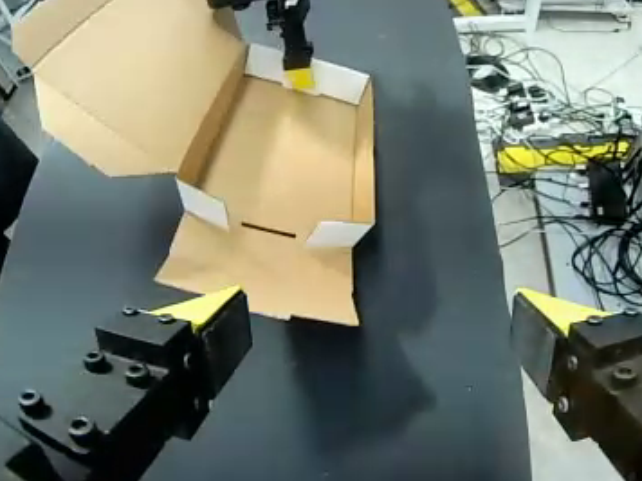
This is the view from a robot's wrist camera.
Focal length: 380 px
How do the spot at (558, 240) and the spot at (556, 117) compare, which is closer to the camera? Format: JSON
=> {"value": "spot at (558, 240)"}
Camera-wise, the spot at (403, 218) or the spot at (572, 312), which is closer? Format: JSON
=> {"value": "spot at (572, 312)"}
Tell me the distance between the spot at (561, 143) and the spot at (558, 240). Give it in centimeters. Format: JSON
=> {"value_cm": 37.5}
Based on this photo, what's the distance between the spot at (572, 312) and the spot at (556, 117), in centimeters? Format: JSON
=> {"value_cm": 136.9}
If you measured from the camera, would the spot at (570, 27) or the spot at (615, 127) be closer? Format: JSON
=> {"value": "spot at (615, 127)"}
